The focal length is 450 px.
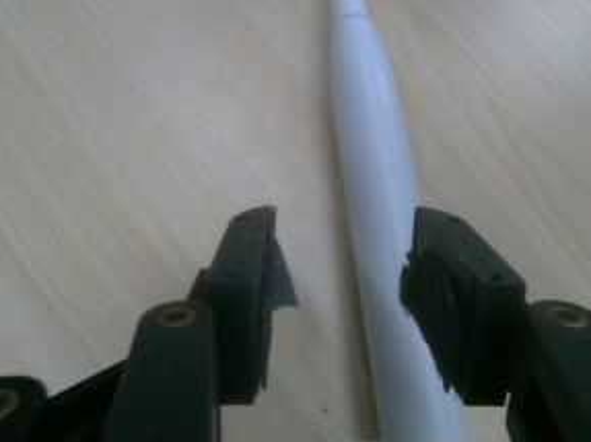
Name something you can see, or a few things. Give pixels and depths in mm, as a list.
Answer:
- white toothbrush (375, 194): 154 mm

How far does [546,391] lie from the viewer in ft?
0.193

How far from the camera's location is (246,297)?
2.86 inches

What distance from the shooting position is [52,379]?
0.138 metres

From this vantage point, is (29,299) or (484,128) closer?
(29,299)

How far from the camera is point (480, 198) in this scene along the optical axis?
0.179m

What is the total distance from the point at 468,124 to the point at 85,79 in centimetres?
15.3

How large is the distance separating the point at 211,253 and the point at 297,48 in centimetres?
9.2

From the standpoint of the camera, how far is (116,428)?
50mm

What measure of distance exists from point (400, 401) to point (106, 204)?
4.56 inches

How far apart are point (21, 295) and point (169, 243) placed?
4.8 centimetres

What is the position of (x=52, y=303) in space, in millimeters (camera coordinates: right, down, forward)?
(-77, 26, 143)

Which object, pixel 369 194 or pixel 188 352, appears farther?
pixel 369 194

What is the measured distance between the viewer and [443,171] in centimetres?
18.0

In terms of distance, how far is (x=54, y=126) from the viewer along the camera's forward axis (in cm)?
15.8

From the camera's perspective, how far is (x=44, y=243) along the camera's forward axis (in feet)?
0.484

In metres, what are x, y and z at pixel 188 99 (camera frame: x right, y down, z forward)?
(-0.040, -0.046, 0.169)

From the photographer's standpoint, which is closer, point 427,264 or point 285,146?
point 427,264
